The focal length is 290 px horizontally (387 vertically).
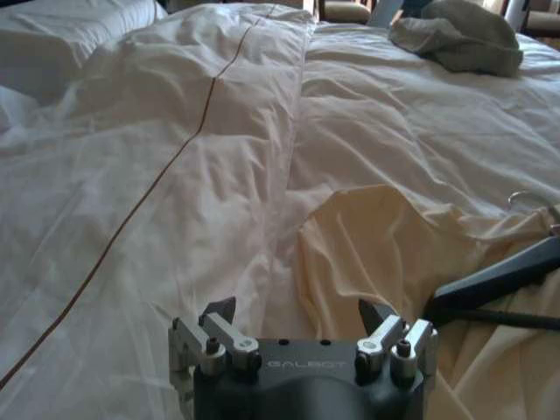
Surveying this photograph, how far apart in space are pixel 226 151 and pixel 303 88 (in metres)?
0.385

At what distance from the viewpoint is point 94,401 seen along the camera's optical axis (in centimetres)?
18.9

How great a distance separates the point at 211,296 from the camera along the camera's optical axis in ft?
0.903

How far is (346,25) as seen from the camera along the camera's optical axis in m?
1.337

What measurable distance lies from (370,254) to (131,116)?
455 millimetres

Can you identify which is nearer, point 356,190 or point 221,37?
point 356,190

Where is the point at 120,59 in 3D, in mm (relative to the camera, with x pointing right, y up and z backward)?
(-373, 260, -643)

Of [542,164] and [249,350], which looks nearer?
[249,350]

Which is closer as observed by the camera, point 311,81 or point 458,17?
point 311,81

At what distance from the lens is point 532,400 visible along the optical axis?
26.3cm

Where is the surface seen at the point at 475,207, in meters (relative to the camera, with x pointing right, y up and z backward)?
(0.309, 0.006, -0.459)

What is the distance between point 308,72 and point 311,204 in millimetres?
511

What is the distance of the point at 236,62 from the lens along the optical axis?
2.306ft

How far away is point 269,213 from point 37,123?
0.440 m

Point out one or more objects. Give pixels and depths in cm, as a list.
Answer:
- clothes (394, 253): 34.6 cm

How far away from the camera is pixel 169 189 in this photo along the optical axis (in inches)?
13.88

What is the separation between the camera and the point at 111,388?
196 mm

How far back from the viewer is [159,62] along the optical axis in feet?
2.007
